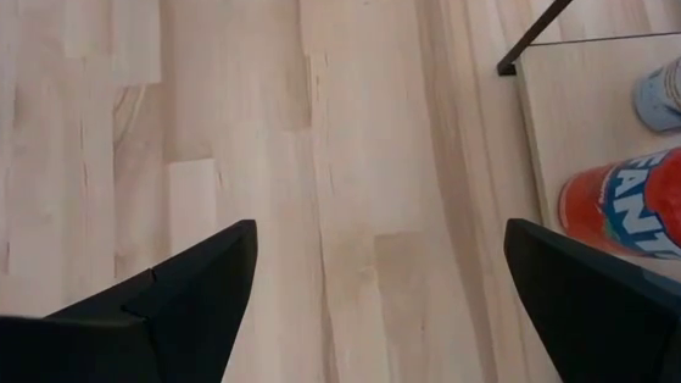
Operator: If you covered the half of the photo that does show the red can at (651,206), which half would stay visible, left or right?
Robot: Left.
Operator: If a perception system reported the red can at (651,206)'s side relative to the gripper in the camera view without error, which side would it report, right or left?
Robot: Right.
